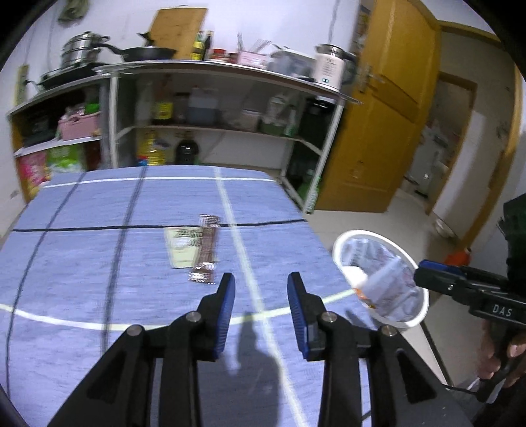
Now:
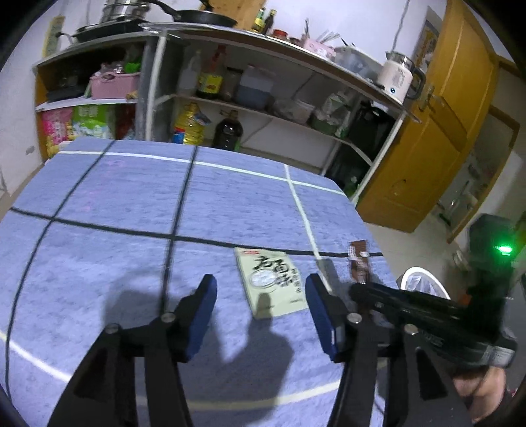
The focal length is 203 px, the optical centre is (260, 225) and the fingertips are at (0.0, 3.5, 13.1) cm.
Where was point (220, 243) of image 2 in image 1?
[156, 226]
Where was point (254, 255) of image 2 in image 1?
[176, 229]
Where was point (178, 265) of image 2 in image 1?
[127, 242]
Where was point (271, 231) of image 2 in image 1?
[196, 214]
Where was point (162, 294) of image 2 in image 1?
[116, 259]
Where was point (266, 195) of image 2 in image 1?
[196, 191]
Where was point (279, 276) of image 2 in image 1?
[191, 240]
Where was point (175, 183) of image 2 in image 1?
[128, 194]
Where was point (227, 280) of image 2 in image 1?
[157, 247]
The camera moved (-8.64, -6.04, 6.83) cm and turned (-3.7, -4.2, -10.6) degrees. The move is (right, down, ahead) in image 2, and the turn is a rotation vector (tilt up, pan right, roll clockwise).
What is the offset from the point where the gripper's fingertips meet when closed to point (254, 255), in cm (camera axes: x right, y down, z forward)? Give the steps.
Same point in image 1: (176, 229)
Lens distortion: too large to triangulate
Depth ≈ 19.8 cm
Right of the camera = (x - centre x) · depth / focal length = (254 - 260) · 19.8 / 203 = -0.6 cm
Down from the camera = (y - centre y) · depth / focal length = (255 - 225) · 19.8 / 203 = 2.9 cm
From the fingertips = (right, down, depth) - fingertips = (-0.6, 2.9, 19.8) - (0.0, 3.5, 13.1) = (-0.6, -0.6, 6.7) cm
Is that point where the fingertips would close? no
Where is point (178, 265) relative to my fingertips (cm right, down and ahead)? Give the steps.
Same point in image 1: (127, 242)
Lens distortion: too large to triangulate
Depth ≈ 17.1 cm
Right of the camera ≈ -7.4 cm
Down from the camera ≈ 3.7 cm
From the fingertips = (right, down, depth) - fingertips = (-7.4, 3.7, 17.1) - (0.0, 3.5, 13.1) = (-7.4, 0.2, 4.0) cm
Is that point where the fingertips would close? no
